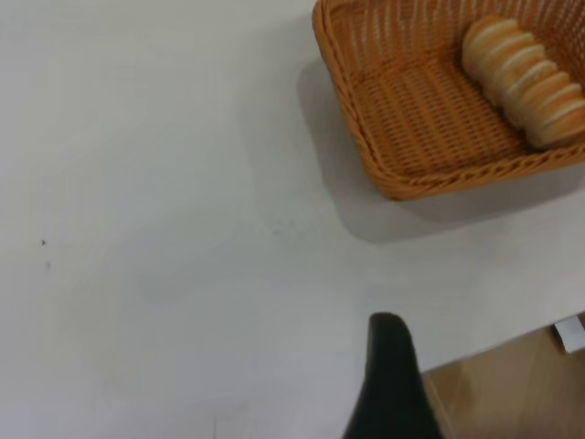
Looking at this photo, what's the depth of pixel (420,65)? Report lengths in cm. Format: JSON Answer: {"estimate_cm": 55.1}
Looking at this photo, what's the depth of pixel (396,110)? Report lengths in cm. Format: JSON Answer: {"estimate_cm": 52.9}
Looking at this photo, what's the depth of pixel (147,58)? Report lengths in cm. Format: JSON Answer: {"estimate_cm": 55.3}
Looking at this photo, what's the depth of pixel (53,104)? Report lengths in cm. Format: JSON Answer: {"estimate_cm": 52.6}
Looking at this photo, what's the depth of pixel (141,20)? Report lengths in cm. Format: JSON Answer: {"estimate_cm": 57.0}
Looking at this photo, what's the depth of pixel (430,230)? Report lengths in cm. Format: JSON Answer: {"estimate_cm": 49.7}
